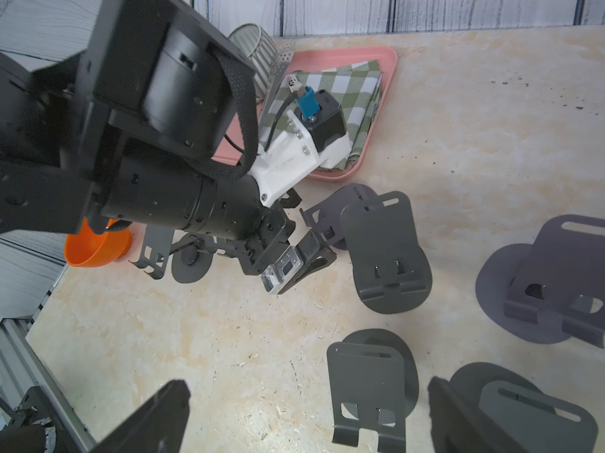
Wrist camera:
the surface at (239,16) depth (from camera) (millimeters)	564
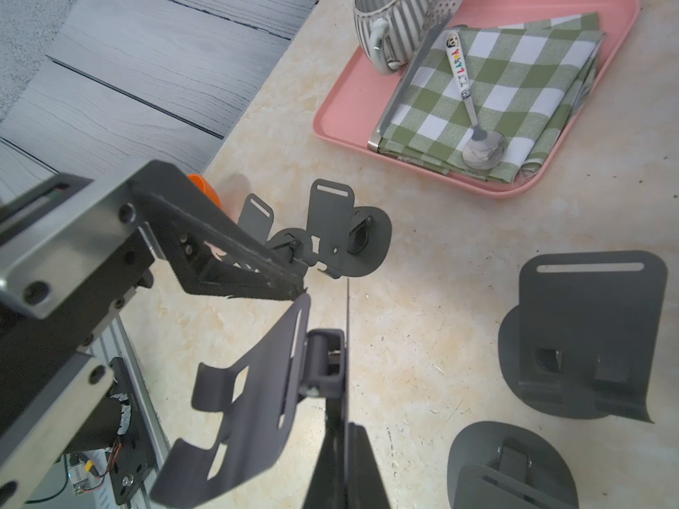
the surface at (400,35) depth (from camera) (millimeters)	332
